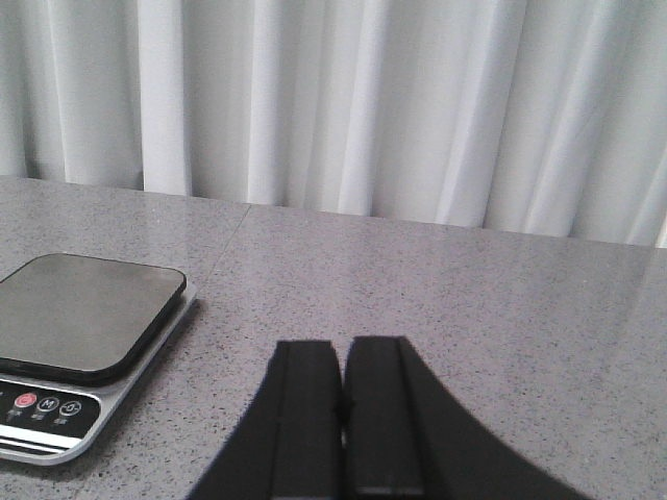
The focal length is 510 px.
Is the distance from the camera to the spot at (425,378) smaller than the distance from the camera to the spot at (315,200)? Return a boolean.
true

What distance separates the spot at (526,52) from the camera?
approximately 0.644 meters

depth check: the spot at (411,422) beyond the spot at (316,43)? Return a boolean.
false

Please report the distance between the lens and the spot at (416,30).
approximately 0.644 meters

